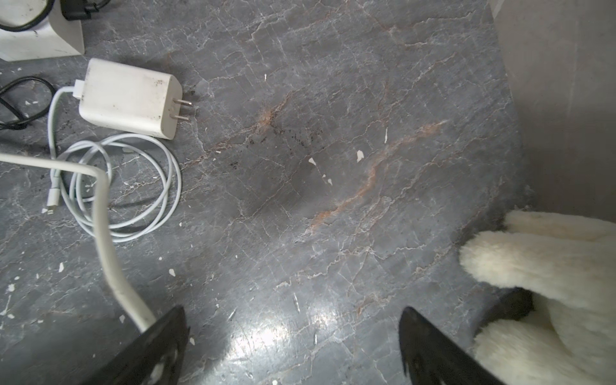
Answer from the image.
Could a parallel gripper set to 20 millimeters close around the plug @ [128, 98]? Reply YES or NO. NO
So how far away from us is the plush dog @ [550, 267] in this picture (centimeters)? 16.5
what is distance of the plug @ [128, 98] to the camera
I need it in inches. 6.4
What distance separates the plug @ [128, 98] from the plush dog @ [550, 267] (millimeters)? 342
